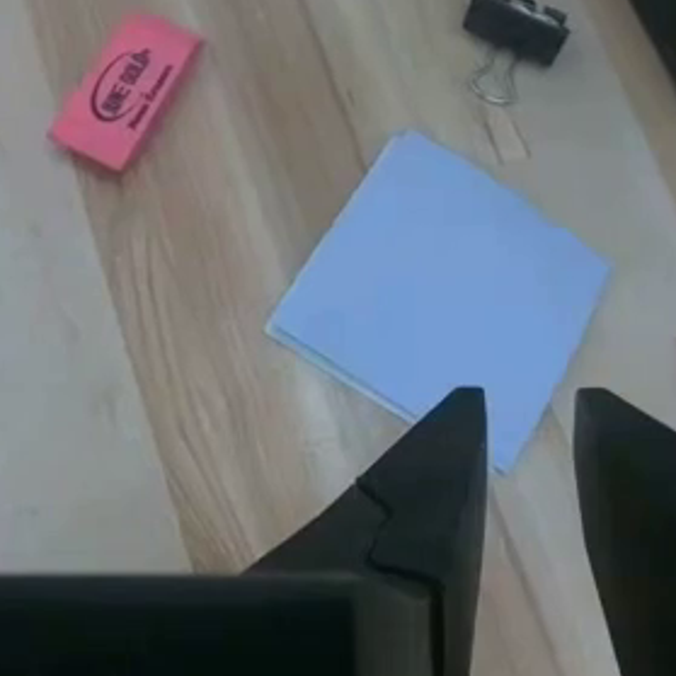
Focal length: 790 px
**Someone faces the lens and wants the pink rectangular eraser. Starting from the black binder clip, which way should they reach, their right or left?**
right

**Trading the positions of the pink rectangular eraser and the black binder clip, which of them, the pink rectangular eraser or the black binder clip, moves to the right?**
the pink rectangular eraser

